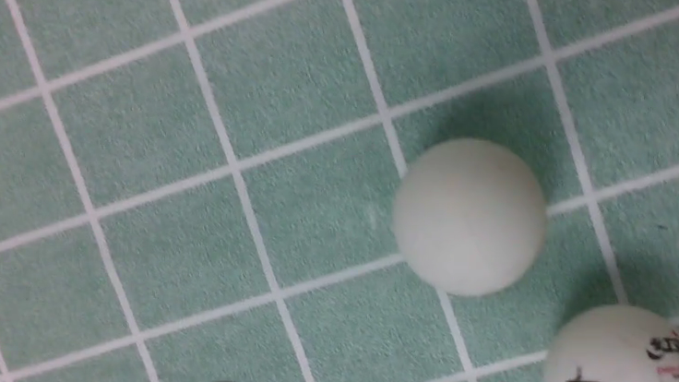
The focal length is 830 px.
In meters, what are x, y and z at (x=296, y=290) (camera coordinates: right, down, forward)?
(-0.013, 0.029, 0.245)

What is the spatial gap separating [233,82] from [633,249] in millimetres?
121

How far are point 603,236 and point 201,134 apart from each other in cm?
11.8

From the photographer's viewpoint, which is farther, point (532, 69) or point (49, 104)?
point (49, 104)

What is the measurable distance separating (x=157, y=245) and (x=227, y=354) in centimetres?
3.9

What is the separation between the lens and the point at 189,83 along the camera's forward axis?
244mm

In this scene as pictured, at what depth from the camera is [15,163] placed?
257 mm

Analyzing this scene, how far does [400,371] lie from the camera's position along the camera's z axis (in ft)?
0.794

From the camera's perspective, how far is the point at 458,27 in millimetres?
227

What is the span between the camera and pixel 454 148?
0.669 feet

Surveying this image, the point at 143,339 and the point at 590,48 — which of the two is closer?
the point at 590,48

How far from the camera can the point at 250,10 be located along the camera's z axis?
238mm

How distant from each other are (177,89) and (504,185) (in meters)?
0.101

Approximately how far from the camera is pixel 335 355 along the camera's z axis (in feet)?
0.804

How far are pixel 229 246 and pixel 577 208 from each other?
0.331ft

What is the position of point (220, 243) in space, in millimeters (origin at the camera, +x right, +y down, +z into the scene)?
(-35, 15, 248)

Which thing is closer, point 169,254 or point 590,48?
point 590,48

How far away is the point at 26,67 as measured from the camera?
9.96 inches

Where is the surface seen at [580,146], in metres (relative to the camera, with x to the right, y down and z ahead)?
(0.066, -0.012, 0.225)

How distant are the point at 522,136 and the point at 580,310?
52 millimetres

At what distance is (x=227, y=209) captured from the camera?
24.6 centimetres
